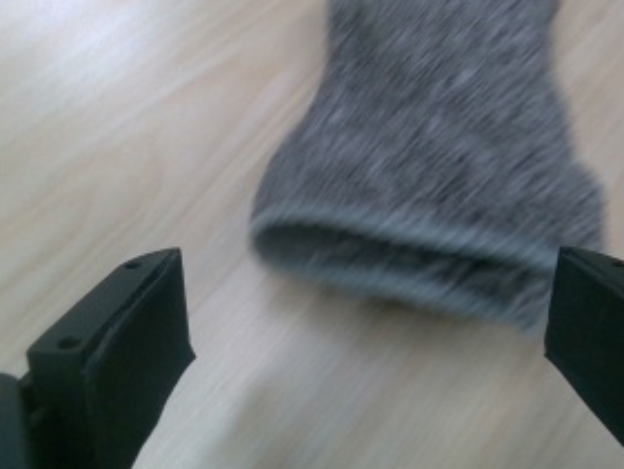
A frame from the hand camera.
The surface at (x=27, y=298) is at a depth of 16 cm.
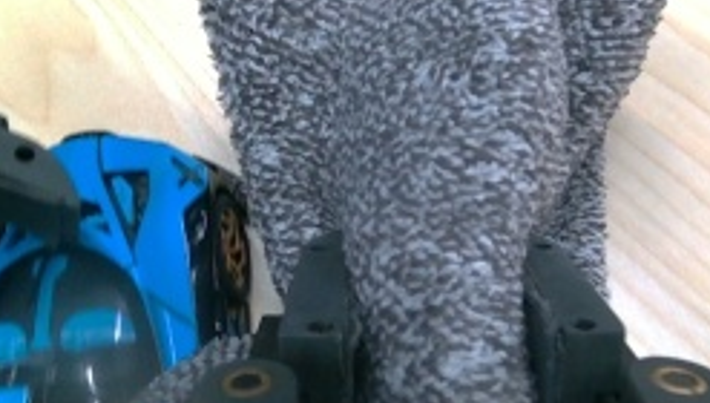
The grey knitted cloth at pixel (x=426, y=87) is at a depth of 8 cm.
